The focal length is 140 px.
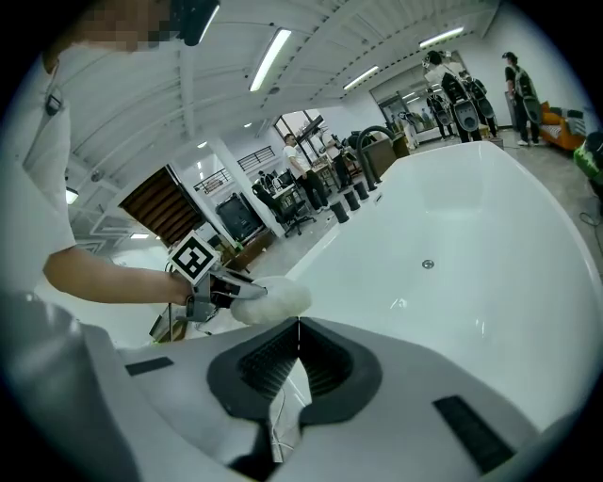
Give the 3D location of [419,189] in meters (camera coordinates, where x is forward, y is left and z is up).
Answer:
(0.834, -0.864, 0.418)

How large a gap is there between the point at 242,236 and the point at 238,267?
64.7 cm

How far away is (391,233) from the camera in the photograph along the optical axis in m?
0.62

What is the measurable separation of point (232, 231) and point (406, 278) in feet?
9.11

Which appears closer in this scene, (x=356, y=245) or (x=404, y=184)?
(x=356, y=245)

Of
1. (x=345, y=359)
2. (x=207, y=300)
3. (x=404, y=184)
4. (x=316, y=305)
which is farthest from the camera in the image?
(x=404, y=184)

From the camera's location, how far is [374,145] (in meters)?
1.23

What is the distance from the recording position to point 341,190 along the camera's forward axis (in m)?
3.15

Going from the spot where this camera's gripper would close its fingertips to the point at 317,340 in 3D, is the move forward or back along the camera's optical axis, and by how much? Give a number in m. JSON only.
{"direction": "back", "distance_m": 0.026}

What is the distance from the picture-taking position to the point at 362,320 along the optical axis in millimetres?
502

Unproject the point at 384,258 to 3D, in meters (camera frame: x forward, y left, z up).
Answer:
(0.581, -0.367, -0.054)

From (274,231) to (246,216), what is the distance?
65.4 centimetres

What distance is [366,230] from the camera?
1.781ft

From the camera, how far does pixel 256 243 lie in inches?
104.75

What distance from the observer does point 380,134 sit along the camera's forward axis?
12.066 ft

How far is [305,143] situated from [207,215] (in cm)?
499.3

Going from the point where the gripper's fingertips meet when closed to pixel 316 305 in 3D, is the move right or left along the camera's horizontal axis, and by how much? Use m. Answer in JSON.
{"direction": "right", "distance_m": 0.050}

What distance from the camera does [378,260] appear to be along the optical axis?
56.0 centimetres

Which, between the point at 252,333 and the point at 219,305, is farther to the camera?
the point at 219,305

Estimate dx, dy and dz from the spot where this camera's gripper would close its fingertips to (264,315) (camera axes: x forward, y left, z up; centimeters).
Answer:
(15.6, 6.9, -8.6)

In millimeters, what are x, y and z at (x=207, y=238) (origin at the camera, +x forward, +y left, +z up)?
(1992, 1478, 120)

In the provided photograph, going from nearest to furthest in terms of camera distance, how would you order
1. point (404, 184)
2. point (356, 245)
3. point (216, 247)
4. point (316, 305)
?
1. point (316, 305)
2. point (356, 245)
3. point (404, 184)
4. point (216, 247)

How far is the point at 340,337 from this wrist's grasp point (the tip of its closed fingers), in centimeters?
4.5

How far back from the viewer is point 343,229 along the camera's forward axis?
1.610ft

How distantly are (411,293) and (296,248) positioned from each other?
158.9 cm

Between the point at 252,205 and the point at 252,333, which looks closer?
the point at 252,333

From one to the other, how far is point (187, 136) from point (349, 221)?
9.958 ft
